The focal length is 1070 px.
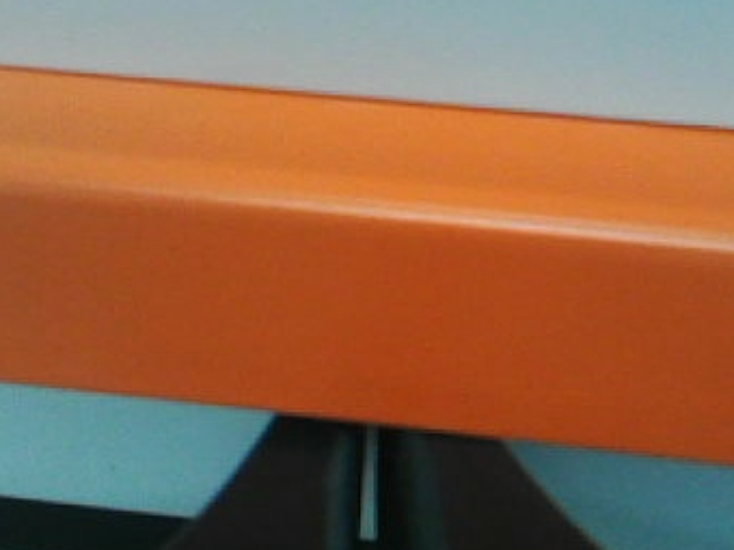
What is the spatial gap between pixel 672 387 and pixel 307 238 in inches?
1.31

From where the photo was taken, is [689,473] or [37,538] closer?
[689,473]

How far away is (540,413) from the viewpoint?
0.093 metres

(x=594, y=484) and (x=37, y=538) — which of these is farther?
(x=37, y=538)

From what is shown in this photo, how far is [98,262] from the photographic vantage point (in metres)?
0.098

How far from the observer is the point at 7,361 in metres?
0.100

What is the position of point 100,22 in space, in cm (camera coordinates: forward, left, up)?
(10.7, 2.7, 2.6)

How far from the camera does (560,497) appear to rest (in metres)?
0.142

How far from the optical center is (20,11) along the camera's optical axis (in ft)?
0.353

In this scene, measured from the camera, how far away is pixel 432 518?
0.263ft

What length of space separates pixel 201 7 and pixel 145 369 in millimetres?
35

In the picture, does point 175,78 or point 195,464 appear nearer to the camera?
point 175,78

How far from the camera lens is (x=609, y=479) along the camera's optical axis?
0.140 meters

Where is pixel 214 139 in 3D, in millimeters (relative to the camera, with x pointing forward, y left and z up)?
(107, 15, 14)

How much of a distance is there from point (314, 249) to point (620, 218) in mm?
27

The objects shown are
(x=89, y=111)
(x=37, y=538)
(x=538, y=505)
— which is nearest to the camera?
(x=538, y=505)

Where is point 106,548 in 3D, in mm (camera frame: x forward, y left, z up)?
(161, 37, -39)

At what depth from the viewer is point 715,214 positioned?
0.095 m

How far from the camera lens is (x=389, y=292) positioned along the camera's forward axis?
9.4 cm

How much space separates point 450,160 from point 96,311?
0.036 metres

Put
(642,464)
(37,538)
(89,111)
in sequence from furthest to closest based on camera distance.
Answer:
(37,538) → (642,464) → (89,111)

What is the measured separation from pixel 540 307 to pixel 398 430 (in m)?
0.016
